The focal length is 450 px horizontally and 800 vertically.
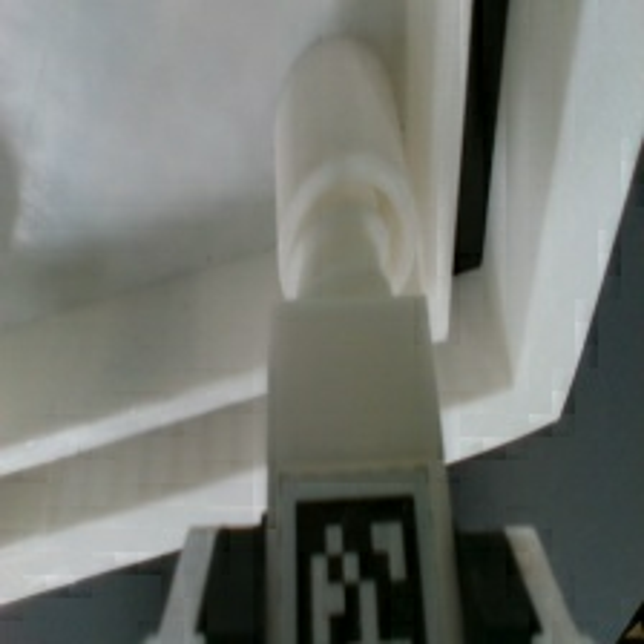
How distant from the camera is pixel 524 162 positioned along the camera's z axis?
11.7 centimetres

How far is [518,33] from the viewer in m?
0.11

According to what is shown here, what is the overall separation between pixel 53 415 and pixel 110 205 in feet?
0.13

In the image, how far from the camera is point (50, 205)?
12.2cm

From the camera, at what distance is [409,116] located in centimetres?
11.6

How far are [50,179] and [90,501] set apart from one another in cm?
6.4

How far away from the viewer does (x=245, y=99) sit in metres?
0.12

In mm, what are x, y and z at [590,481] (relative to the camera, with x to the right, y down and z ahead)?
(142, 50, 246)

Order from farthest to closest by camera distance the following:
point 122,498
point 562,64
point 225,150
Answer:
1. point 122,498
2. point 225,150
3. point 562,64

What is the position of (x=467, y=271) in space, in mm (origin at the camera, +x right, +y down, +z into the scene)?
(49, -9, 158)

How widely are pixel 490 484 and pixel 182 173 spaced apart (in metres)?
0.18

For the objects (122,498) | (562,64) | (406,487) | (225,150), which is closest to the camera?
(406,487)

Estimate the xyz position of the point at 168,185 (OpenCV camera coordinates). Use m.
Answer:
(-0.043, -0.020, 0.124)

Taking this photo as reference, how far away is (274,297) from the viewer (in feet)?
0.43

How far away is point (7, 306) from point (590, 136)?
159mm

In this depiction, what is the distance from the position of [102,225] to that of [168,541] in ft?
0.22

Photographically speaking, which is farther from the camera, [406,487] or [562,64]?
[562,64]

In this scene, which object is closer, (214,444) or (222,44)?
(222,44)

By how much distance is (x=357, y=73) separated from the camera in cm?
10.5

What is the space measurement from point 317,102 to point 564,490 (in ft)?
0.69

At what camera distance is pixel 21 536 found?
0.15 meters

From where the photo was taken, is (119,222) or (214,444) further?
(214,444)

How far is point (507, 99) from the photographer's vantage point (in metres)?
0.12
